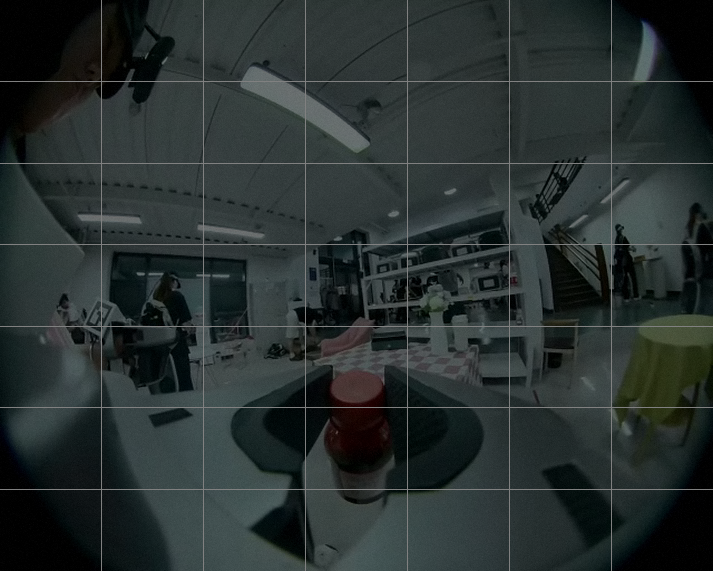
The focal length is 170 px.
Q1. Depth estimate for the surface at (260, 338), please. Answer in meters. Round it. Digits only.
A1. 3.8

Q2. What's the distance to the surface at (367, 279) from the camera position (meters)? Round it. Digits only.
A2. 2.4

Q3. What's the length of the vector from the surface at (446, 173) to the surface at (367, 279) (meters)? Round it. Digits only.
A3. 2.1

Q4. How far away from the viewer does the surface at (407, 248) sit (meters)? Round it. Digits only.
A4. 2.6

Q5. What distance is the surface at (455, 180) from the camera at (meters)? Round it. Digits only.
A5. 2.1

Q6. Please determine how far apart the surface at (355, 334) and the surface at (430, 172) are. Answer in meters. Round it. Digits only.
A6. 2.7

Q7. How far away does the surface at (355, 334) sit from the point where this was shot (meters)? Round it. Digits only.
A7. 2.4

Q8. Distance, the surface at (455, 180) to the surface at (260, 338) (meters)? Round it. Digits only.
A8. 5.2

